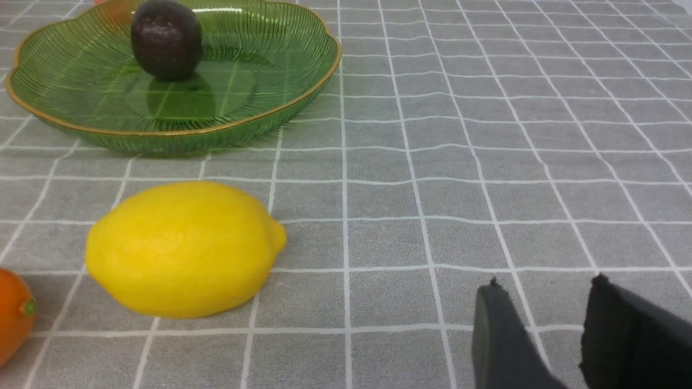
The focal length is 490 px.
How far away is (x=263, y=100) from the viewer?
0.400 metres

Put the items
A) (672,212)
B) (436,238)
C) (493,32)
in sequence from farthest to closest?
(493,32) > (672,212) > (436,238)

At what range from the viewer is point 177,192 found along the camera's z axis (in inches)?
9.00

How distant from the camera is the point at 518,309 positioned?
256 millimetres

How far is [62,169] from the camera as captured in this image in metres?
0.328

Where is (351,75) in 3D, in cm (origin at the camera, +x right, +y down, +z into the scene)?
(-0.5, -11.5, 44.0)

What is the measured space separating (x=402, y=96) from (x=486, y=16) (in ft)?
0.676

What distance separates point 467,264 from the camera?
10.91 inches

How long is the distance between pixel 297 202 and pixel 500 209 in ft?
0.426

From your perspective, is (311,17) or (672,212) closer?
(672,212)

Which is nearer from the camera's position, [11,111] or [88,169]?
[88,169]

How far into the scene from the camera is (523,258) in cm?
28.2

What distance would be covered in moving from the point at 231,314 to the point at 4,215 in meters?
0.165

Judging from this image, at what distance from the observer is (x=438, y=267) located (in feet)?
0.901

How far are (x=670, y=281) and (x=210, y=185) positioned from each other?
0.831 feet

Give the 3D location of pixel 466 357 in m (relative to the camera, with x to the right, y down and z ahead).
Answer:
(0.052, 0.073, 0.233)

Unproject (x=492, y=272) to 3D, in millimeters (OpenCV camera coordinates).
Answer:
(76, 39, 274)

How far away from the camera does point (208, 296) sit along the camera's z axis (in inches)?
8.71

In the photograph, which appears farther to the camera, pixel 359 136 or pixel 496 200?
pixel 359 136

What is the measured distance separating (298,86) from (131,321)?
0.234 m

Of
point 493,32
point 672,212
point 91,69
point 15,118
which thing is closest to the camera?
point 672,212

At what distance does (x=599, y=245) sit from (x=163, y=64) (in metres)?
0.337

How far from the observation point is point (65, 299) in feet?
0.829
